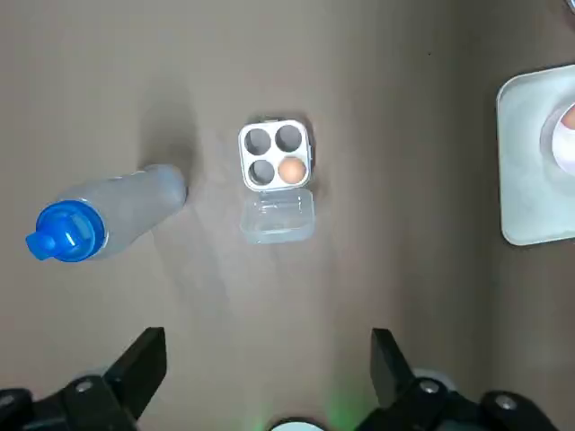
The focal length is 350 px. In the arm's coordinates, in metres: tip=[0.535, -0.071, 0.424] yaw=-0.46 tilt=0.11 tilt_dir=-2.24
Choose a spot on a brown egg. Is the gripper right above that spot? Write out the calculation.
Brown egg: pixel (292, 168)
Going straight down, the gripper lands at: (293, 195)
Gap right in the picture: about -0.001 m
Gap up in the picture: about 0.042 m
Picture right, in the arm's axes = (cos(yaw), sin(yaw)) = (cos(-0.46), sin(-0.46)) = (0.896, -0.444)
Picture up, in the arm's axes = (-sin(yaw), cos(yaw)) = (0.444, 0.896)
Move = gap right * picture right + gap up * picture up = -0.001 * (0.896, -0.444) + 0.042 * (0.444, 0.896) = (0.018, 0.038) m
Goal = tip + move = (0.535, -0.071) + (0.018, 0.038) = (0.553, -0.033) m
Length of the move = sqrt(0.018^2 + 0.038^2) = 0.042 m
Lined up (within 0.02 m)? 0.042 >= 0.02, so no
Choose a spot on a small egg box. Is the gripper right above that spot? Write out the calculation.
Small egg box: pixel (266, 143)
Going straight down, the gripper lands at: (293, 195)
Gap right in the picture: about -0.041 m
Gap up in the picture: about 0.078 m
Picture right, in the arm's axes = (cos(yaw), sin(yaw)) = (cos(-0.46), sin(-0.46)) = (0.896, -0.444)
Picture up, in the arm's axes = (-sin(yaw), cos(yaw)) = (0.444, 0.896)
Move = gap right * picture right + gap up * picture up = -0.041 * (0.896, -0.444) + 0.078 * (0.444, 0.896) = (-0.002, 0.088) m
Goal = tip + move = (0.535, -0.071) + (-0.002, 0.088) = (0.533, 0.017) m
Length of the move = sqrt((-0.002)^2 + 0.088^2) = 0.088 m
Lined up (within 0.02 m)? 0.088 >= 0.02, so no
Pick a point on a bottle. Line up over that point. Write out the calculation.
Bottle: pixel (101, 215)
Going straight down, the gripper lands at: (293, 195)
Gap right in the picture: about -0.195 m
Gap up in the picture: about 0.007 m, ignoring height (the point only appears below the landing spot because of the viewpoint)
Picture right, in the arm's axes = (cos(yaw), sin(yaw)) = (cos(-0.46), sin(-0.46)) = (0.896, -0.444)
Picture up, in the arm's axes = (-sin(yaw), cos(yaw)) = (0.444, 0.896)
Move = gap right * picture right + gap up * picture up = -0.195 * (0.896, -0.444) + 0.007 * (0.444, 0.896) = (-0.172, 0.093) m
Goal = tip + move = (0.535, -0.071) + (-0.172, 0.093) = (0.363, 0.022) m
Length of the move = sqrt((-0.172)^2 + 0.093^2) = 0.196 m
Already lined up (within 0.02 m)? 0.196 >= 0.02, so no
